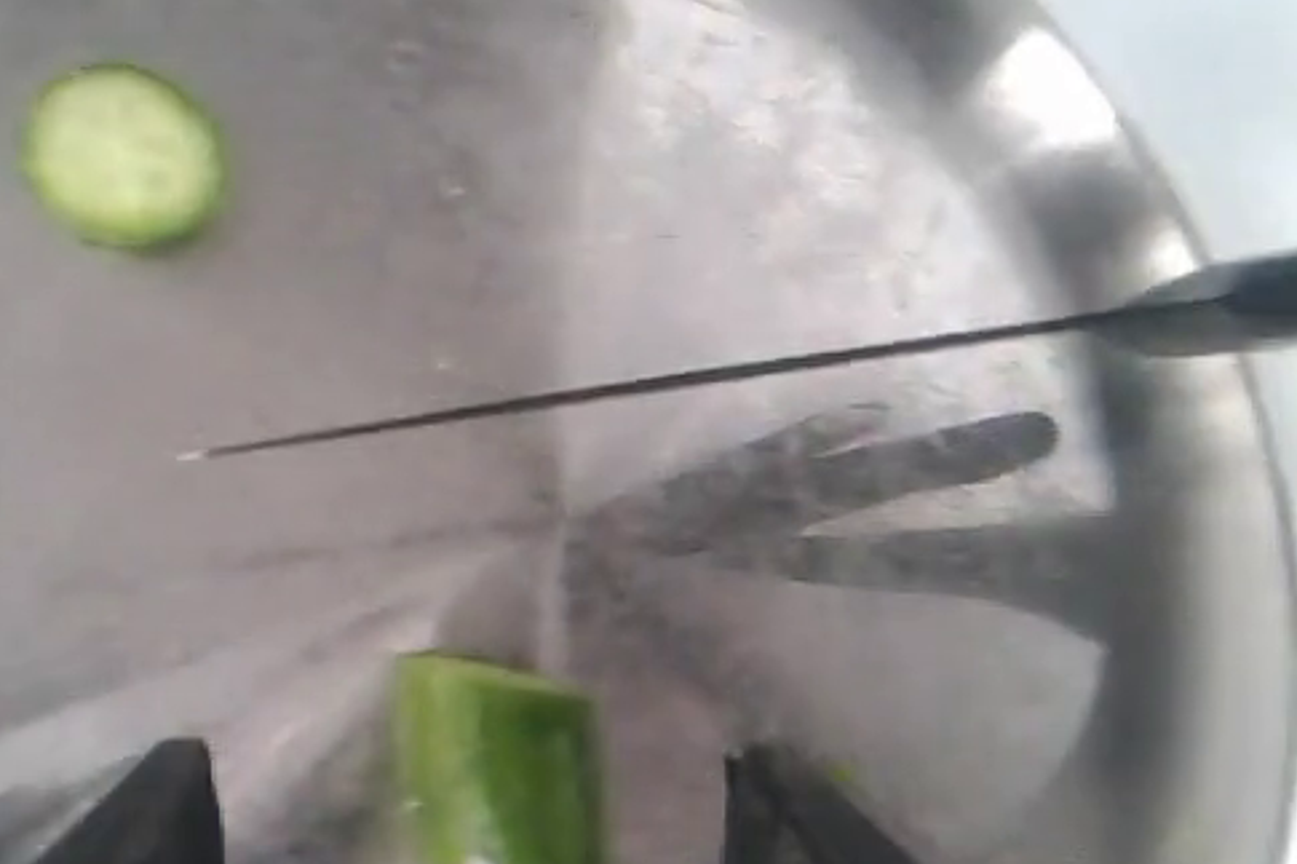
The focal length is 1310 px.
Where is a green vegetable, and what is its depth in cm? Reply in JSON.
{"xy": [124, 156], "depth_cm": 18.6}
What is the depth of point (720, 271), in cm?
22.0
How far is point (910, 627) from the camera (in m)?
0.22
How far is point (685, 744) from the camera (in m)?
0.20
